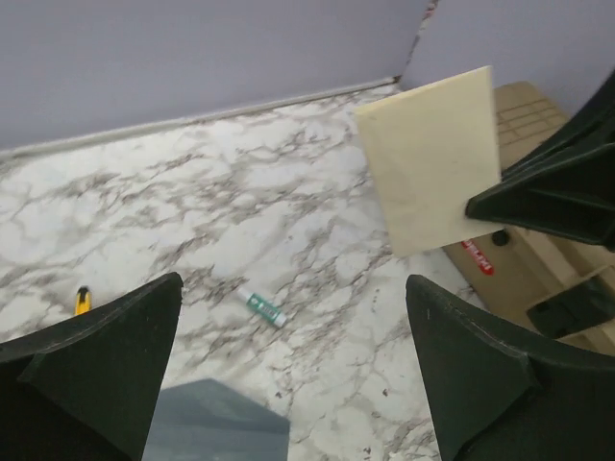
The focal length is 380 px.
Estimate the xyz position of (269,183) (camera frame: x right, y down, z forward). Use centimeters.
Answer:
(-7.4, -9.2, 67.9)

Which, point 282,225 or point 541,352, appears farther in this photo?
point 282,225

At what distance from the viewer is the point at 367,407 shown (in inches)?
20.42

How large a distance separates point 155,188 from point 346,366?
0.413 m

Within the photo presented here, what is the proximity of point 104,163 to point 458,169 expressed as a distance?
23.30 inches

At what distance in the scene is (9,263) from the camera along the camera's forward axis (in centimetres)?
50.4

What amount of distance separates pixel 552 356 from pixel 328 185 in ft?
2.128

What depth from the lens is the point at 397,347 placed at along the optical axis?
57.5cm

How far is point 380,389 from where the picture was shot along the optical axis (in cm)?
53.6

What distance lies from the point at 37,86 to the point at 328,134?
1.626 feet

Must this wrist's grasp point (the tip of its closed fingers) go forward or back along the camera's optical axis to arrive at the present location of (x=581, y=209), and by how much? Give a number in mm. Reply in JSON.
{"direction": "forward", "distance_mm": 79}

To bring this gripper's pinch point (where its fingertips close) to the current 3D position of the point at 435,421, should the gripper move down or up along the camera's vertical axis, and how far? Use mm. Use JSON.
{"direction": "down", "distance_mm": 39}

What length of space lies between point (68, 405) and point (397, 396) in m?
0.527

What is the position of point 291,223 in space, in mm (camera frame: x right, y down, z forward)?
(-33, -20, 646)

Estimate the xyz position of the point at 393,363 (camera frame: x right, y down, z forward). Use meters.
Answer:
(0.123, 0.192, 0.560)

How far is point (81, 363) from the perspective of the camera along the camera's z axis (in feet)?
0.274

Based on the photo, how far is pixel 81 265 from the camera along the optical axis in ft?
1.724

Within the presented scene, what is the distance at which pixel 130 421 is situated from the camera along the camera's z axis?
0.348ft

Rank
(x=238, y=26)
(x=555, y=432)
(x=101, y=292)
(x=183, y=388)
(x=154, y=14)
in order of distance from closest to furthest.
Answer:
(x=555, y=432) → (x=183, y=388) → (x=101, y=292) → (x=154, y=14) → (x=238, y=26)

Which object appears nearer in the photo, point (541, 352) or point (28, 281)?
point (541, 352)

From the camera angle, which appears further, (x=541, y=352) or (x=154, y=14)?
(x=154, y=14)

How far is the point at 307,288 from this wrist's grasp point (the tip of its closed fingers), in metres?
0.446

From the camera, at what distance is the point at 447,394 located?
0.106 metres

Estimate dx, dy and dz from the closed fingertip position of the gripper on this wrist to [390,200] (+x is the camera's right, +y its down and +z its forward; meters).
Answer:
(0.056, -0.041, 0.085)

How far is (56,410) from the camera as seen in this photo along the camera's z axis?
75 millimetres

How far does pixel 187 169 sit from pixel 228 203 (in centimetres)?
9.7

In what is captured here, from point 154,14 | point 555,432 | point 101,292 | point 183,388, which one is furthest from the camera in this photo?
point 154,14
